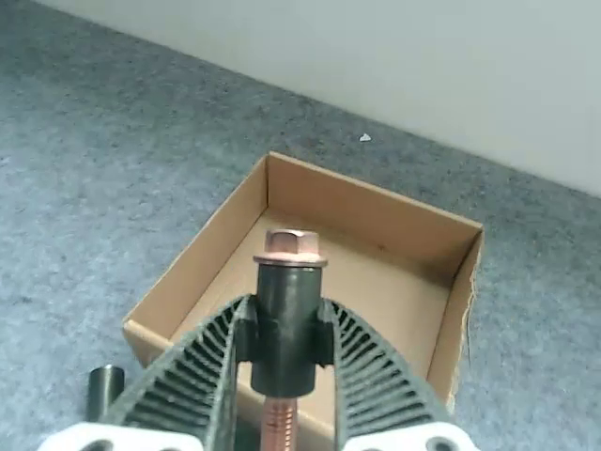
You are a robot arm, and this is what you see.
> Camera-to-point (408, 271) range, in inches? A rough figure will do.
The depth is 12 inches.
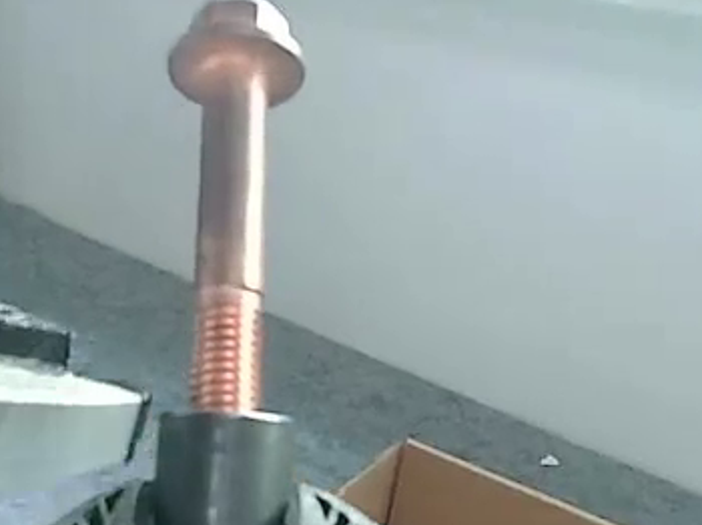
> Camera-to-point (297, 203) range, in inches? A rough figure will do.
The depth is 24 inches.
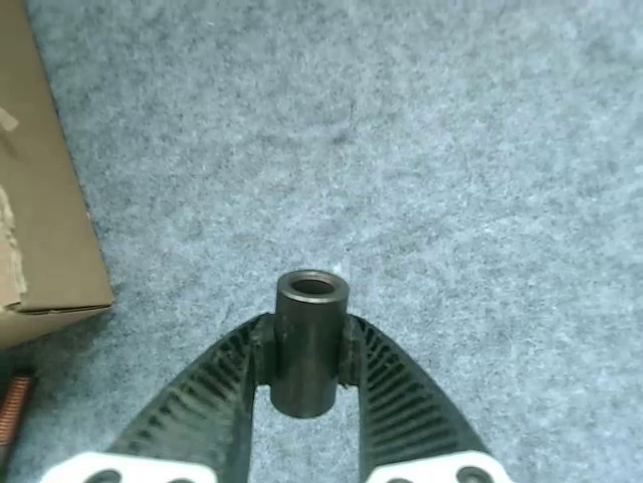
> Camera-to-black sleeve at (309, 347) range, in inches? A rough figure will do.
The depth is 4 inches.
